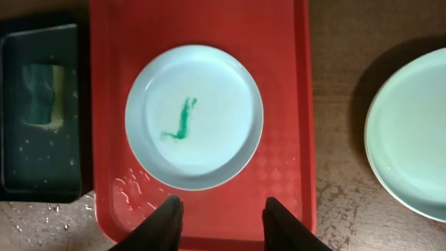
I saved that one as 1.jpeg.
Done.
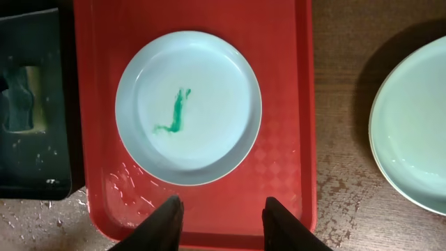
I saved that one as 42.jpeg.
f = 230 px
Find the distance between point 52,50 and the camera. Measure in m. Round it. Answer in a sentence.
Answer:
Its depth is about 0.33 m.
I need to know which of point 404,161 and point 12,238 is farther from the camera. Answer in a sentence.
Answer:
My answer is point 12,238.
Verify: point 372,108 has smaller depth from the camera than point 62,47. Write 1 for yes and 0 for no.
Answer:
1
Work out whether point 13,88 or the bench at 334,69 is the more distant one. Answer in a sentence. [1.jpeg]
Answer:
Point 13,88 is the farther one.
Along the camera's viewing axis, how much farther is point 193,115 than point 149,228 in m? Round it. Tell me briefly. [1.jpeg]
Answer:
By about 0.24 m.
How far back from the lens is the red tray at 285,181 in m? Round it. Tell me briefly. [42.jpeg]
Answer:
Somewhere near 0.27 m.
